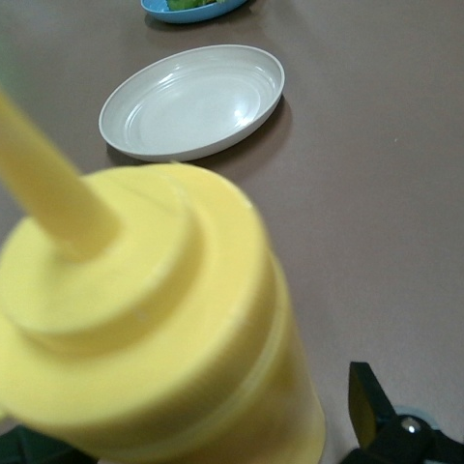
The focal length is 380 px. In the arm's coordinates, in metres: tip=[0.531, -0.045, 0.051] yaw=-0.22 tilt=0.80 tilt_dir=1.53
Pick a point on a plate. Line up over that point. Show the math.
Plate: at (199, 101)
Spot straight below the gripper: (242, 369)
Error right in the image ≈ -0.070 m
Error up in the image ≈ 0.315 m
Image right, in the arm's axes = (cos(yaw), sin(yaw)) = (cos(-0.22), sin(-0.22)) = (0.976, -0.218)
Image up, in the arm's axes = (-sin(yaw), cos(yaw)) = (0.218, 0.976)
Move = error right * image right + error up * image up = -0.070 * (0.976, -0.218) + 0.315 * (0.218, 0.976) = (0.000, 0.323) m
New position = tip + move = (0.531, -0.045) + (0.000, 0.323) = (0.531, 0.278) m
Length of the move = sqrt(0.000^2 + 0.323^2) = 0.323 m
Already lined up (within 0.02 m)? 0.323 >= 0.02, so no
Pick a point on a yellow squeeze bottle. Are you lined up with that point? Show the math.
Yellow squeeze bottle: at (134, 333)
Spot straight below the gripper: (242, 369)
Error right in the image ≈ 0.006 m, ignoring height (the point only appears left of the landing spot because of the viewpoint)
Error up in the image ≈ -0.028 m, ignoring height (the point only appears above the landing spot because of the viewpoint)
Image right, in the arm's axes = (cos(yaw), sin(yaw)) = (cos(-0.22), sin(-0.22)) = (0.976, -0.218)
Image up, in the arm's axes = (-sin(yaw), cos(yaw)) = (0.218, 0.976)
Move = error right * image right + error up * image up = 0.006 * (0.976, -0.218) + (-0.028) * (0.218, 0.976) = (0.000, -0.029) m
New position = tip + move = (0.531, -0.045) + (0.000, -0.029) = (0.531, -0.074) m
Length of the move = sqrt(0.000^2 + (-0.029)^2) = 0.029 m
Lined up (within 0.02 m)? 0.029 >= 0.02, so no
